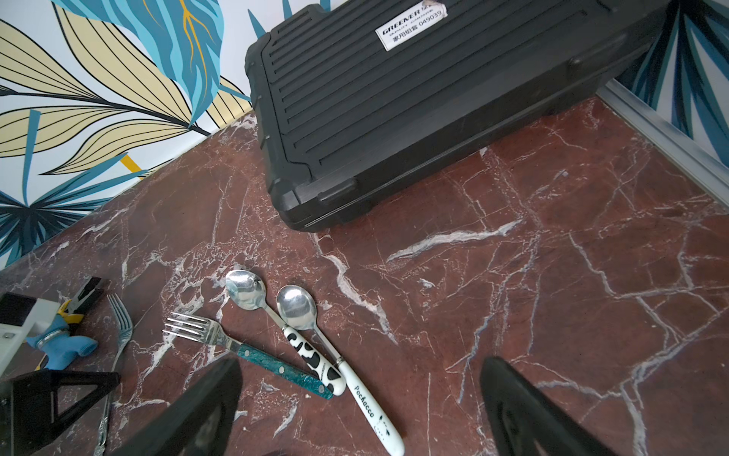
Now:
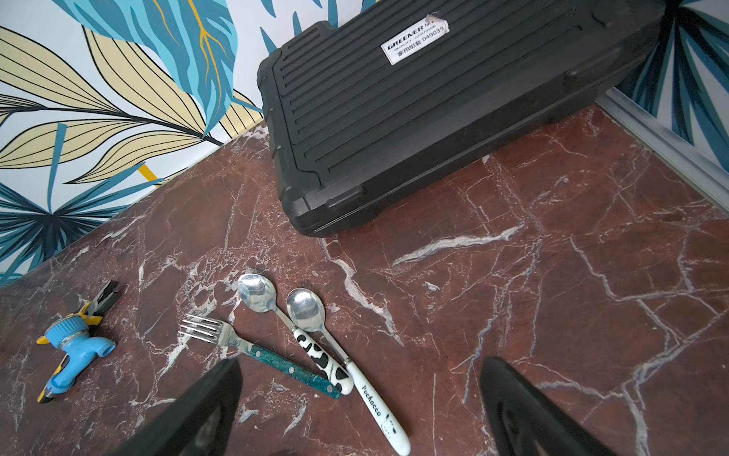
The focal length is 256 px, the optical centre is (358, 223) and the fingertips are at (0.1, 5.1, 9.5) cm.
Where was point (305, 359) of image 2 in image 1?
[296, 358]
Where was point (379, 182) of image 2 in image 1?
[372, 175]
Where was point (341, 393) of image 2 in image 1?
[332, 394]
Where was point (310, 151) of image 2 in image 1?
[300, 142]
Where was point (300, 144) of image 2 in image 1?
[290, 135]
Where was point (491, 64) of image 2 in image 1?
[491, 50]
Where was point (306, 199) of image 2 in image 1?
[296, 192]
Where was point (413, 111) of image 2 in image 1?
[409, 99]
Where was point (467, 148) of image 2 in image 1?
[464, 139]
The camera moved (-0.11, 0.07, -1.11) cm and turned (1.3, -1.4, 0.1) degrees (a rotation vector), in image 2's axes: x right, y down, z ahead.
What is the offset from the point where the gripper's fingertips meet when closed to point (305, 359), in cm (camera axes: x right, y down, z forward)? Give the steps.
Same point in image 1: (296, 358)
Lens distortion: small
Corrected for the turn = (296, 358) rotated by (-1.3, 1.4, -0.1) degrees = (302, 365)
Disparity in y = 365 − 359 = 6 px, too small to triangulate
Estimated depth ≈ 27.3 cm
Right of the camera ≈ -5.6 cm
Down from the camera ≈ 13.5 cm
Offset = (right, down, depth) − fingertips = (-5.6, 13.5, 27.3) − (0.1, 5.1, 9.5) = (-5.7, 8.4, 17.8) cm
If I closed now, would that point be between the fingertips? no
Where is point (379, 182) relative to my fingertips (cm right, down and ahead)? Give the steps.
Same point in image 1: (372, 175)
Lens distortion: small
Corrected for the turn = (372, 175) rotated by (-1.3, 1.4, -0.1) degrees = (378, 181)
Disparity in x = 378 − 379 = -1 px, too small to triangulate
Estimated depth ≈ 24.7 cm
Right of the camera ≈ 2.0 cm
Down from the camera ≈ -3.7 cm
Offset = (right, down, depth) − fingertips = (2.0, -3.7, 24.7) − (0.1, 5.1, 9.5) = (1.9, -8.8, 15.2) cm
If I closed now, would that point be between the fingertips? no
